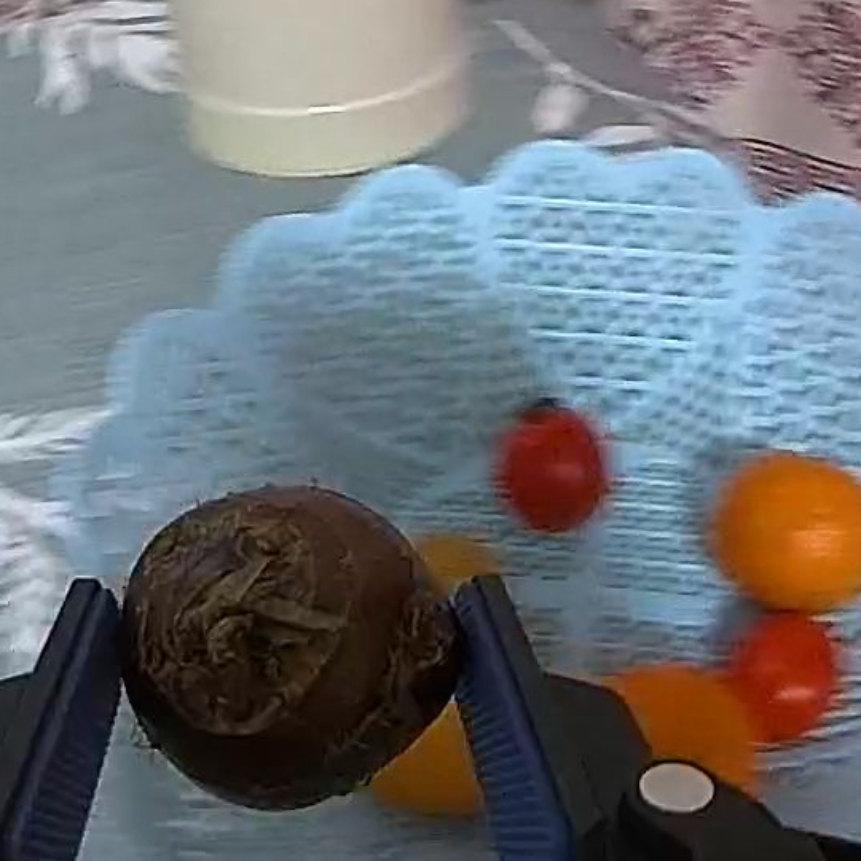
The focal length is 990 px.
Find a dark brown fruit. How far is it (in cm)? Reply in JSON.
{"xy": [290, 649], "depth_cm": 10.3}
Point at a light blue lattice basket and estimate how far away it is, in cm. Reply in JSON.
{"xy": [370, 340], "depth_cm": 25.9}
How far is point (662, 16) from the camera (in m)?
0.56
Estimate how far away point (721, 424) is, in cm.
24.0
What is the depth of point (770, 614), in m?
0.18
